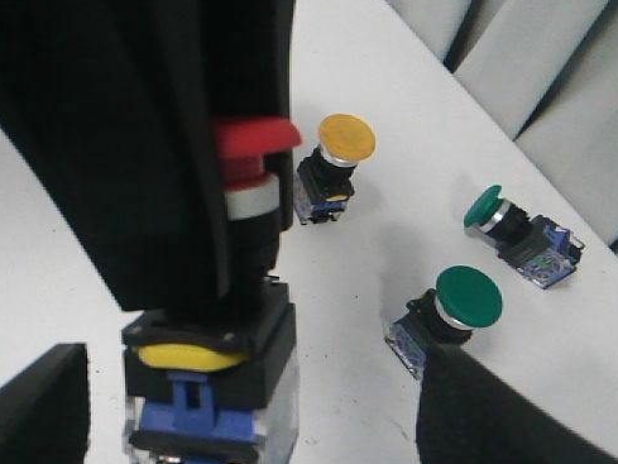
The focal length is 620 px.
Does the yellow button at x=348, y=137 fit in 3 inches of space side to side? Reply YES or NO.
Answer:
YES
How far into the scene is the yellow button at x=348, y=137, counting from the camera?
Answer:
15.8 inches
